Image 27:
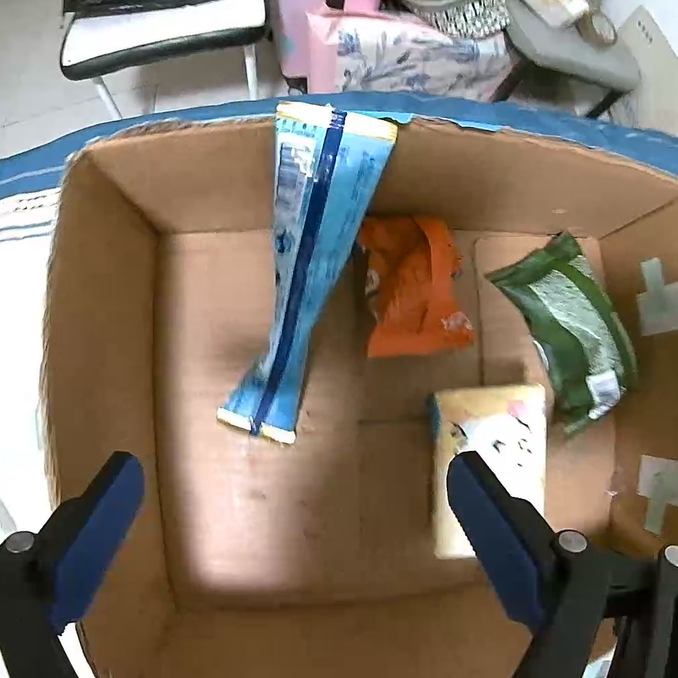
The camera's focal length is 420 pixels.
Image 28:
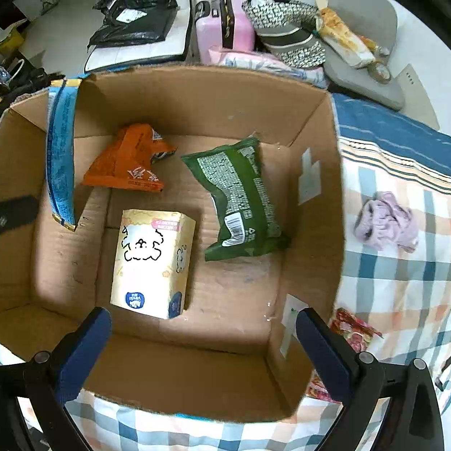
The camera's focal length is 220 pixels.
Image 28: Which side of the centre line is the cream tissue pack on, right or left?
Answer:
left
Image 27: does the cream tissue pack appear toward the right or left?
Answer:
right
